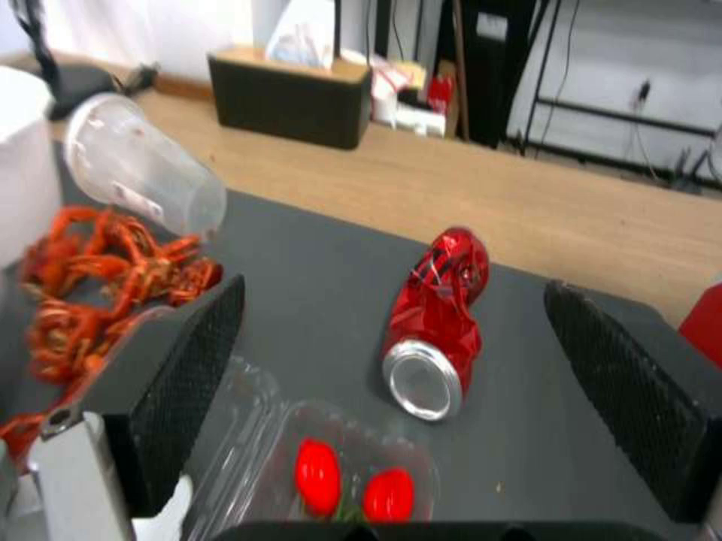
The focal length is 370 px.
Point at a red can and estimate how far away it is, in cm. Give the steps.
Position in the image: (432, 343)
Opposite edges: (393, 309), (478, 334)
Apparent size = sqrt((478 - 393)^2 + (334 - 309)^2) = 89 px
Physical size ≈ 7.0 cm
Depth = focal length * physical size / apparent size = 370 * 7.0 / 89 = 29.1 cm
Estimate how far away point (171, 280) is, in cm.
31.6
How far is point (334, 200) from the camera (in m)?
0.46
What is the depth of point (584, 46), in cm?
215.4
